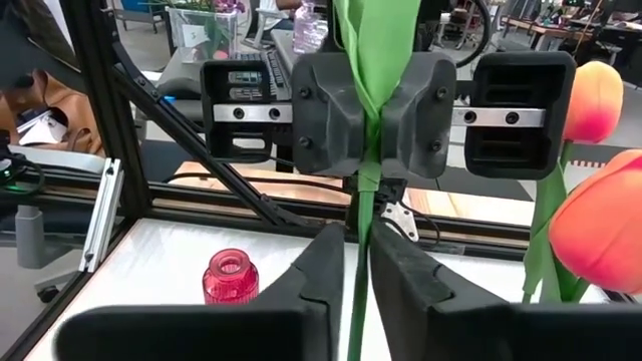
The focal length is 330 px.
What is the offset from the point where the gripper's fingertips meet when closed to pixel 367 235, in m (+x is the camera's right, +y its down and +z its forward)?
(0.004, 0.000, 0.003)

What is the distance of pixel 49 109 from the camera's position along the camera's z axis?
948 millimetres

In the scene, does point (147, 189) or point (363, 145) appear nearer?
point (363, 145)

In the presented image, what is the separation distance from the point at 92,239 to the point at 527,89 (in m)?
0.506

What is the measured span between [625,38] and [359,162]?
4.937 meters

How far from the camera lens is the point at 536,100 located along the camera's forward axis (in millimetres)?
163

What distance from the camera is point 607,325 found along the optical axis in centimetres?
3.4

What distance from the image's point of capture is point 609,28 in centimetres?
353.2

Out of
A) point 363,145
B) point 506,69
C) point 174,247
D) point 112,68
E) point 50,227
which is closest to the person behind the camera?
point 363,145

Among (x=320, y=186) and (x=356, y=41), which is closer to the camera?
(x=356, y=41)

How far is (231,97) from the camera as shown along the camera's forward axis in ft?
0.598

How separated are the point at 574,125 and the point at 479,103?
61mm

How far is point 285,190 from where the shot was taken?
1.971ft

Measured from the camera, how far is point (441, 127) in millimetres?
144

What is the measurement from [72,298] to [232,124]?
1.192 ft

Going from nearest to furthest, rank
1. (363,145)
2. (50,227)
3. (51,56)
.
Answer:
1. (363,145)
2. (50,227)
3. (51,56)

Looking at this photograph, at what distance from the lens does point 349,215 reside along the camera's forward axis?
0.528 meters

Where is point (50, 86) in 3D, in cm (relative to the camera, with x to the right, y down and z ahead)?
(-82.3, -28.7, 96.6)

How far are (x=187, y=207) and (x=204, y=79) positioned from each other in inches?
15.78

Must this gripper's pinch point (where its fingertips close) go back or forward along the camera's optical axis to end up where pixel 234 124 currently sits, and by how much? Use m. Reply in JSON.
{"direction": "forward", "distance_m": 0.078}

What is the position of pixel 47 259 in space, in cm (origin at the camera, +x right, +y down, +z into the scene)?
(-74.6, 20.8, 86.5)

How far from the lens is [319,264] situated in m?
0.073

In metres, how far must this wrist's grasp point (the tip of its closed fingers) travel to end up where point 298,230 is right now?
0.412

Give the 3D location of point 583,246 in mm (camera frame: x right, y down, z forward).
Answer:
(83, 21, 103)

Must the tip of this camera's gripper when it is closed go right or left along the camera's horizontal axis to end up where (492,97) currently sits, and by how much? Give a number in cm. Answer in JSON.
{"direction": "right", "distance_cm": 7.6}

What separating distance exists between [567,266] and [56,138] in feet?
3.804

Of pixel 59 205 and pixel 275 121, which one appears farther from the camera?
pixel 59 205
